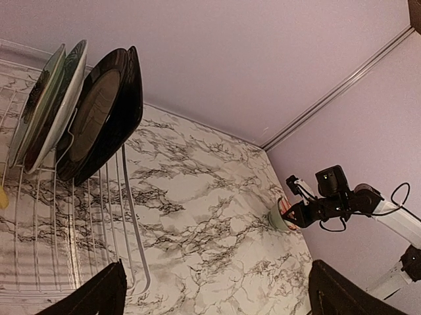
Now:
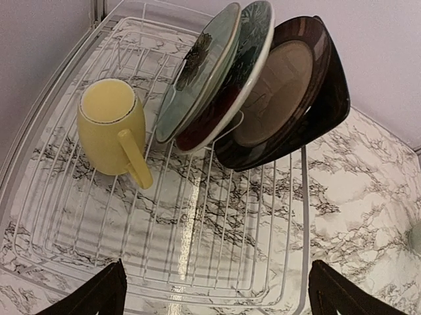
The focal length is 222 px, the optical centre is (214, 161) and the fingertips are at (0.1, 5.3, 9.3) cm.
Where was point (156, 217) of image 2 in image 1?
[19, 236]
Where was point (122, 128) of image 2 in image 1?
out of view
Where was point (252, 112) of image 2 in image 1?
[82, 134]
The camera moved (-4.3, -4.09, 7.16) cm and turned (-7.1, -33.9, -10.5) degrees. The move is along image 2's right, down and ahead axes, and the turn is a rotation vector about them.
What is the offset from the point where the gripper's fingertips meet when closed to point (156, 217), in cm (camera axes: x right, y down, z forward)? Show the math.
Same point in image 1: (19, 236)
Lens distortion: too large to triangulate
Estimated depth: about 28.4 cm
Right of the camera: about -7.7 cm
Down from the camera: about 7.5 cm
From the fingertips = (right, down, depth) - fingertips = (-7.7, 7.5, 28.4) - (0.1, 5.3, 9.3) = (-7.8, 2.2, 19.1) cm
Would the fingertips close on that exact spot? no
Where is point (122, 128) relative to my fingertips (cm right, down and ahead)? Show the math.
Same point in image 1: out of view, so can't triangulate
Estimated depth: about 18.6 cm
Right of the camera: about -8.2 cm
Down from the camera: about -3.0 cm
From the fingertips = (right, down, depth) - fingertips = (-8.2, -3.0, 18.6) - (0.1, 5.3, 9.3) = (-8.3, -8.3, 9.3) cm
Would the fingertips close on that exact spot? no
